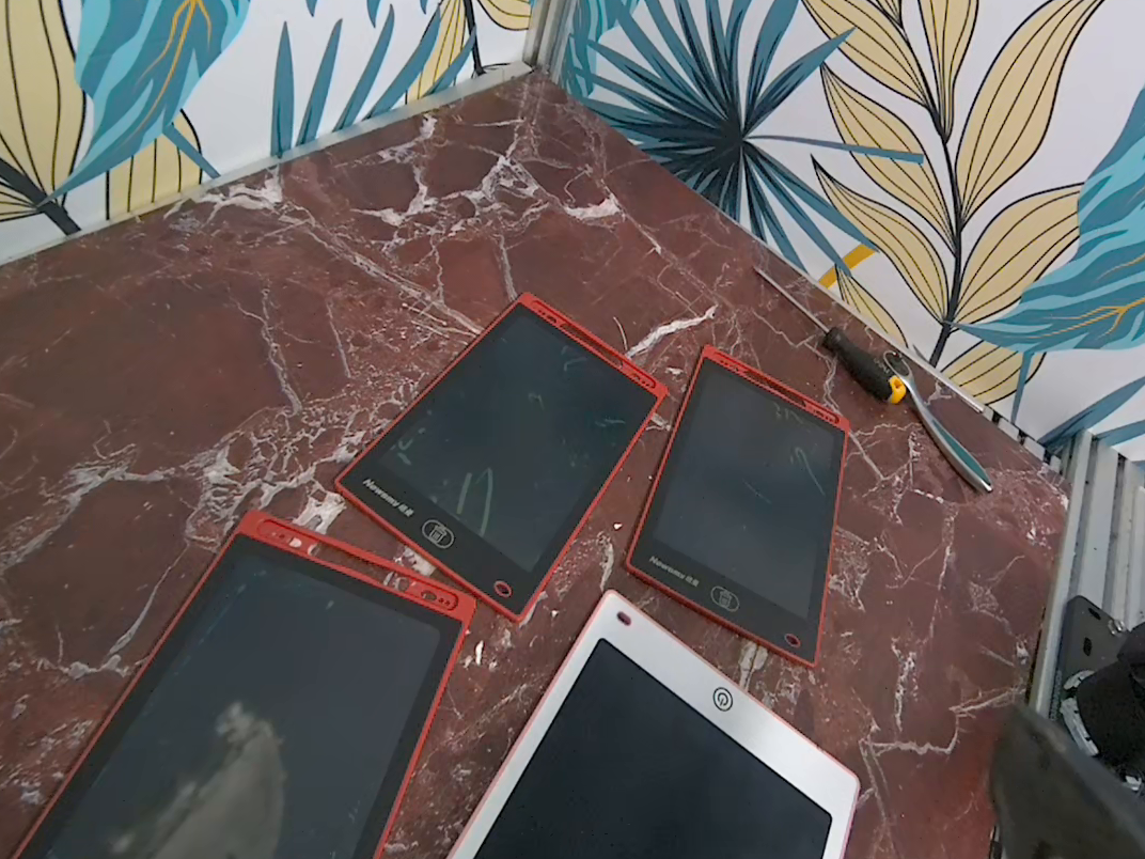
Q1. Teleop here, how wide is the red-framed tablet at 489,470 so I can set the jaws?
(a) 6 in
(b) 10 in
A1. a

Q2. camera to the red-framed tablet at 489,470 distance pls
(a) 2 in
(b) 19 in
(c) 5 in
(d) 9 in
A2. b

